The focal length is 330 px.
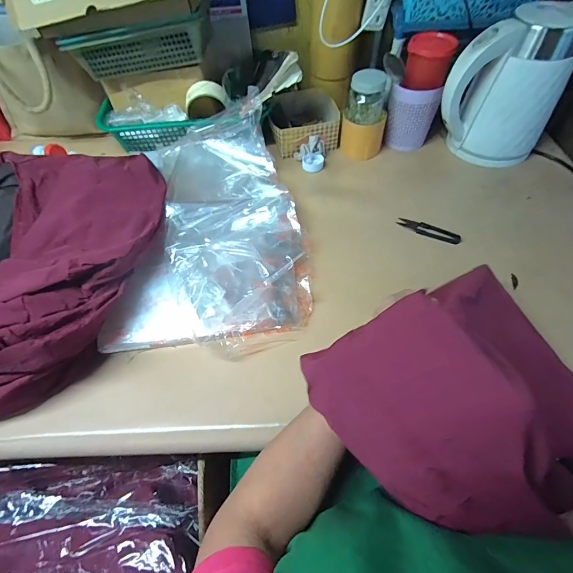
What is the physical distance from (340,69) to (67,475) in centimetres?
93.1

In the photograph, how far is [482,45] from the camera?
0.522 m

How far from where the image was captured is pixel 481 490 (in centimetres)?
20.2

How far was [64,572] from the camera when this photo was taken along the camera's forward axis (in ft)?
1.289

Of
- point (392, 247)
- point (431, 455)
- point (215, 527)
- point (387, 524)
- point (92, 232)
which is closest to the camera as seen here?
point (431, 455)

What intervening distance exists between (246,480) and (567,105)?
3.600ft

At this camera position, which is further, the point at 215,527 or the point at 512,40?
the point at 512,40

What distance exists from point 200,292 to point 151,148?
41.0 centimetres

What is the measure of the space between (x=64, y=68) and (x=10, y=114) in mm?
220

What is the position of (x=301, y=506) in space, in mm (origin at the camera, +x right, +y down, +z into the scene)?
(13, 199, 298)

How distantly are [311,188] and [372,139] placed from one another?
0.571ft

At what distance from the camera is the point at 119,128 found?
25.94 inches

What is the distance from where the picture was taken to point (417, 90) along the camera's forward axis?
0.608 metres

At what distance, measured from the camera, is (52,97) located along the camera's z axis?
643 millimetres

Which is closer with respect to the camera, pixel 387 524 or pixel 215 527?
pixel 387 524

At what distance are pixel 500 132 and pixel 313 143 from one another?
336 mm

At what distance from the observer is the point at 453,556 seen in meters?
0.196

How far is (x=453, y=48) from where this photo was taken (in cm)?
56.6

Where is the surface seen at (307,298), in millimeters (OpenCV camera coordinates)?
(30, 17, 486)

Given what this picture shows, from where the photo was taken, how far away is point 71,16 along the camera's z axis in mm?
497

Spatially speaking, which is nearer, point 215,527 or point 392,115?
point 215,527

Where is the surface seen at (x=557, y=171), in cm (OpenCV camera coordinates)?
(48.5, -20.7, 61.3)

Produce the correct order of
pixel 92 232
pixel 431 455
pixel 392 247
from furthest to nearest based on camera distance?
pixel 392 247, pixel 92 232, pixel 431 455
